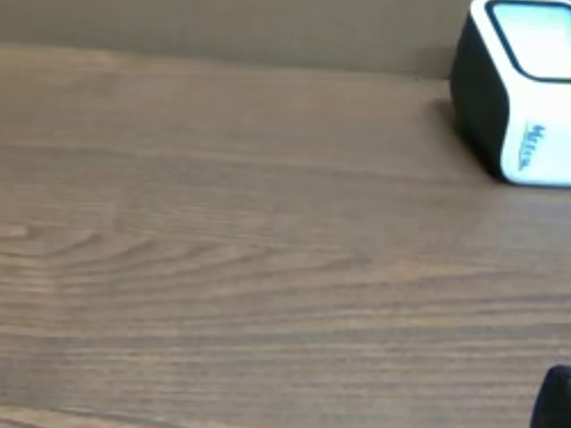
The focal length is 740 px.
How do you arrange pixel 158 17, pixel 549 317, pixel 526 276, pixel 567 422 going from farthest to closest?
pixel 158 17
pixel 526 276
pixel 549 317
pixel 567 422

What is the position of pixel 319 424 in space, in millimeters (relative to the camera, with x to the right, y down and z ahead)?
(12, 85, 319)

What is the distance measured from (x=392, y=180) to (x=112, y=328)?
8.85 inches

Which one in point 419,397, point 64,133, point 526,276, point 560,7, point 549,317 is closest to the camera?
point 419,397

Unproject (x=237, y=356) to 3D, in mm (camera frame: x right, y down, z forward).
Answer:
(-23, 63, 342)

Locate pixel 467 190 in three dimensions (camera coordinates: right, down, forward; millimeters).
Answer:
(111, -16, 501)

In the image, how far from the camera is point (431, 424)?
0.332 meters

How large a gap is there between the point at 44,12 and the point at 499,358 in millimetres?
436

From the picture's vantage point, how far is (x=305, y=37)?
625mm

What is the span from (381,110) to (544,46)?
4.66 inches

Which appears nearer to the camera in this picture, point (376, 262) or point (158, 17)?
point (376, 262)

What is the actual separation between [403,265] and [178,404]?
161 mm

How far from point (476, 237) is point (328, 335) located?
13.3 cm

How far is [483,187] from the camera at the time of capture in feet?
1.652

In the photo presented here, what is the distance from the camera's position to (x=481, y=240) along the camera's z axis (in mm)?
455

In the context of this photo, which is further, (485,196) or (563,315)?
(485,196)

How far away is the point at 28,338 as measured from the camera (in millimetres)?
324

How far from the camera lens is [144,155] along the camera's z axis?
0.470 metres

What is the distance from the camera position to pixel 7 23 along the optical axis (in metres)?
0.591

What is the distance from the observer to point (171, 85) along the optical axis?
1.836ft

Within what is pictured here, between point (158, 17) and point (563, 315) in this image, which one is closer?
point (563, 315)

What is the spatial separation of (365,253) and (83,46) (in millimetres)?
324

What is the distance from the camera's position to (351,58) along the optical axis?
2.093ft
